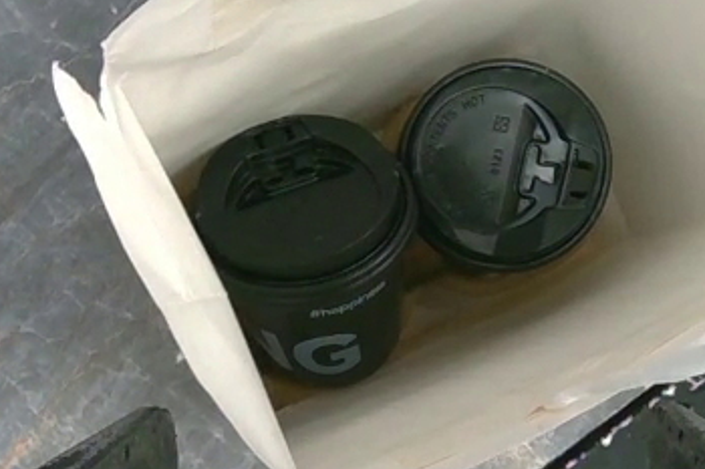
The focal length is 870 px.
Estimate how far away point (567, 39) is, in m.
0.37
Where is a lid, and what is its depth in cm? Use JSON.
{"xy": [508, 153], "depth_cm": 35.7}
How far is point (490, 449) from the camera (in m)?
0.20
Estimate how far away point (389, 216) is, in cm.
33.0
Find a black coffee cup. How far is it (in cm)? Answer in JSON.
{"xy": [301, 204], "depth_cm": 33.3}
